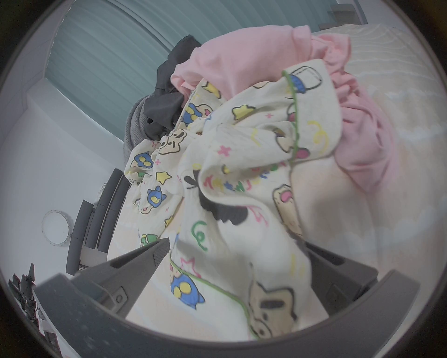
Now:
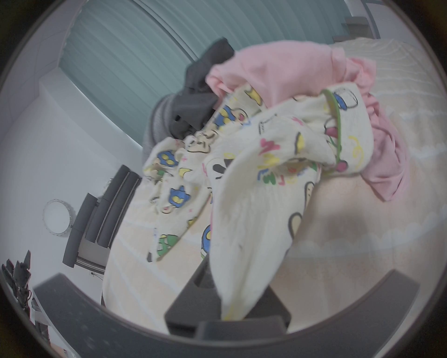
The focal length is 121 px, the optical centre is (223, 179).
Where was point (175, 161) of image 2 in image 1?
[152, 162]
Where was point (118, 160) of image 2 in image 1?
[110, 164]
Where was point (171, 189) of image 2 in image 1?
[148, 190]
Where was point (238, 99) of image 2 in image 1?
[201, 95]
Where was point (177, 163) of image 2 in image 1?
[152, 164]
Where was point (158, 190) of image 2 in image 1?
[139, 191]
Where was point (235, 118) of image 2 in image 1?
[201, 114]
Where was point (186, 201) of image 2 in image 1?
[163, 201]
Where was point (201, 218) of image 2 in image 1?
[176, 217]
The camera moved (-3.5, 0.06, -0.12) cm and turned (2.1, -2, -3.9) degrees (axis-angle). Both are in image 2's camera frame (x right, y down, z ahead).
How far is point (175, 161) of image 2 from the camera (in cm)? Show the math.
In image 1: (152, 162)
Lens distortion: too large to triangulate
Depth by eye ≈ 21.6 cm
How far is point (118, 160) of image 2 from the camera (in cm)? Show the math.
In image 1: (110, 164)
Lens distortion: too large to triangulate
Depth by eye ≈ 145.8 cm
